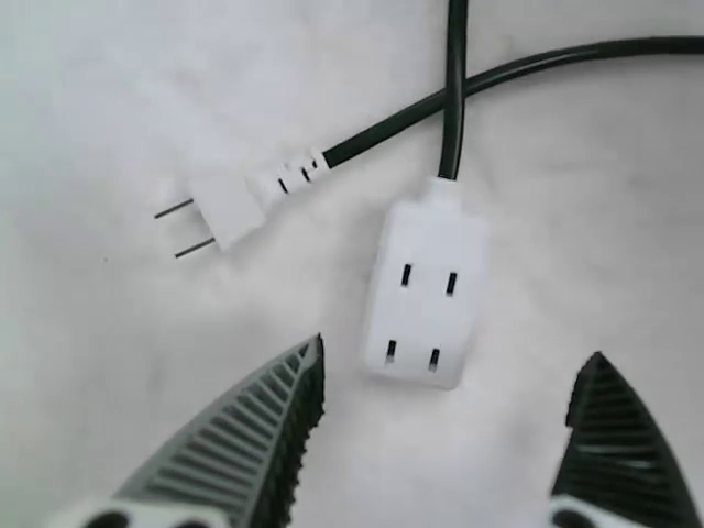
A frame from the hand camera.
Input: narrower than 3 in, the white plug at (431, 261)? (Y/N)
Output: Y.
